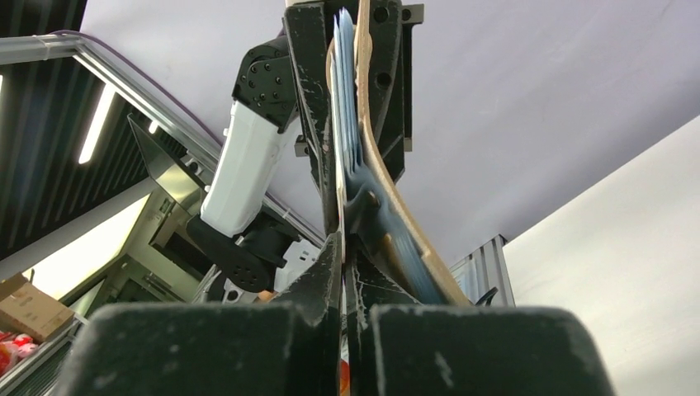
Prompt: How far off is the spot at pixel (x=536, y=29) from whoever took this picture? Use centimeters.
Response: 53.9 centimeters

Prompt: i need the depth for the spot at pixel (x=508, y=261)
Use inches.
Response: 25.2 inches

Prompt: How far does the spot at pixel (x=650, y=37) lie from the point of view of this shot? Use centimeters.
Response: 51.0 centimeters

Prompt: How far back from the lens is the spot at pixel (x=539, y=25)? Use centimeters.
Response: 53.5 centimeters

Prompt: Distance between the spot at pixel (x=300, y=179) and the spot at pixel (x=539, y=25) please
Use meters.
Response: 0.503 meters

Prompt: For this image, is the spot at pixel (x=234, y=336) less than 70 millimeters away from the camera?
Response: yes

